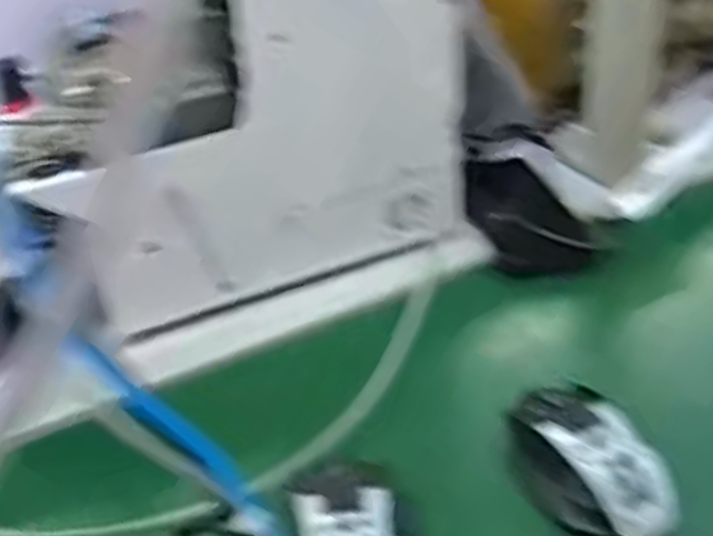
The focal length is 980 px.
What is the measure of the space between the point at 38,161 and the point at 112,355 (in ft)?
0.53

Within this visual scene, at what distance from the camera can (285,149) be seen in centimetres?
71.2

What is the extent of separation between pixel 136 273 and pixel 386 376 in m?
0.20

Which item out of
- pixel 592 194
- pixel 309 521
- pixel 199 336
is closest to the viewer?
pixel 309 521

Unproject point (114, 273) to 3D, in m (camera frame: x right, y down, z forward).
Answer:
(-0.177, 0.004, 0.707)

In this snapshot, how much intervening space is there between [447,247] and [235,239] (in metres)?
0.18

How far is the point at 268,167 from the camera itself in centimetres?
71.5

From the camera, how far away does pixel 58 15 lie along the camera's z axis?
0.75 m

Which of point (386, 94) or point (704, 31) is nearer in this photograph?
point (386, 94)

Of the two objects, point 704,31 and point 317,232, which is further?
point 704,31

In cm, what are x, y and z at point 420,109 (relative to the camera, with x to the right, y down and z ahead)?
(4.7, -11.8, 73.1)

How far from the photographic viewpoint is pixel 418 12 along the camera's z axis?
2.328ft

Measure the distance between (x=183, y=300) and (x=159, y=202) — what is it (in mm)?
83

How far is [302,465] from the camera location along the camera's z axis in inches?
24.88

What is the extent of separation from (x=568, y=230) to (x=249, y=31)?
0.35 metres

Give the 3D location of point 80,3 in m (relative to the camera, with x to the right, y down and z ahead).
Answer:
(-0.221, -0.213, 0.761)

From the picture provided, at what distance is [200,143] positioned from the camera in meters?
0.69

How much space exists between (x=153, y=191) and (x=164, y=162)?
2.3 centimetres

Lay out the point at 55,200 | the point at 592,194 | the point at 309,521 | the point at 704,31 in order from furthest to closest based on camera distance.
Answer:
the point at 704,31 → the point at 592,194 → the point at 55,200 → the point at 309,521

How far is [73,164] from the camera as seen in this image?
667mm

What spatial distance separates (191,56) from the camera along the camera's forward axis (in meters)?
0.75

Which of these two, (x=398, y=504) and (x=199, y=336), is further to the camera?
(x=199, y=336)

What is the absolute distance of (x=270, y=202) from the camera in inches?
28.59
